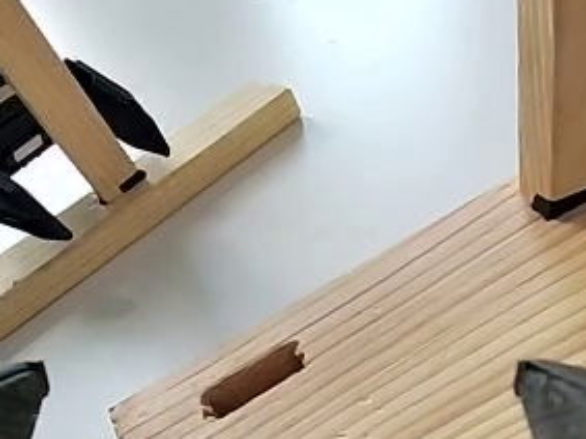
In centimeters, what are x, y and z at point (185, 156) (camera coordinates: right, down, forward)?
(-5.7, -3.2, 34.6)

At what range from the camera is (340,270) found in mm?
269

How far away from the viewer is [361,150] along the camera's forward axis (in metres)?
0.332

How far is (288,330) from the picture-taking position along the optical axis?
21.7cm

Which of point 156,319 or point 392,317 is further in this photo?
point 156,319

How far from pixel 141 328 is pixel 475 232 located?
0.492 feet

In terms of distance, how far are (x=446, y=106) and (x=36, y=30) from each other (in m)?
0.197

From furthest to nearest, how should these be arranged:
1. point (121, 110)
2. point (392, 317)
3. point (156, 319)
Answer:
point (121, 110) > point (156, 319) > point (392, 317)

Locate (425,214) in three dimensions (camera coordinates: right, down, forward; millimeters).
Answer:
(58, -2, 279)

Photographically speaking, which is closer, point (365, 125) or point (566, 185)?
point (566, 185)

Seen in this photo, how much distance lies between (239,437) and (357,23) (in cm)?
32.3

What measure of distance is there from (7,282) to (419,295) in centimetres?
20.9

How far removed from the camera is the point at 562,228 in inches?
8.53

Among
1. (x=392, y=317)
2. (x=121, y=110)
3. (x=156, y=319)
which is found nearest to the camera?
(x=392, y=317)

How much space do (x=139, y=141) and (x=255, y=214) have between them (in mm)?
83

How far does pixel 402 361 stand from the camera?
0.193 metres

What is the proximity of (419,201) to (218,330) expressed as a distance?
107mm

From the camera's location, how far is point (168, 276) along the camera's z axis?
30.4 cm

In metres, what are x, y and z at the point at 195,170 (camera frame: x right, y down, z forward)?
(-0.052, -0.025, 0.347)

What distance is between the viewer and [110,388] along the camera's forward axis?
0.843ft

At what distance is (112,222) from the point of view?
32.9cm

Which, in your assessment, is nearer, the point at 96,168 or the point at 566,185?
the point at 566,185

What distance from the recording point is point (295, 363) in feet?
0.697
